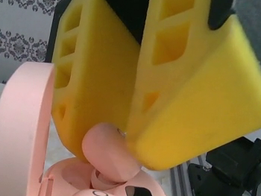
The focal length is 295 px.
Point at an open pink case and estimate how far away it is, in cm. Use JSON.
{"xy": [13, 165], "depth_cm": 5.9}
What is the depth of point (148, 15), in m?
0.083
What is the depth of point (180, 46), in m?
0.076
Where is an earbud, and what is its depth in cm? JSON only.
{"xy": [104, 149], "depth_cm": 8.8}
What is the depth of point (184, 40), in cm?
7.4
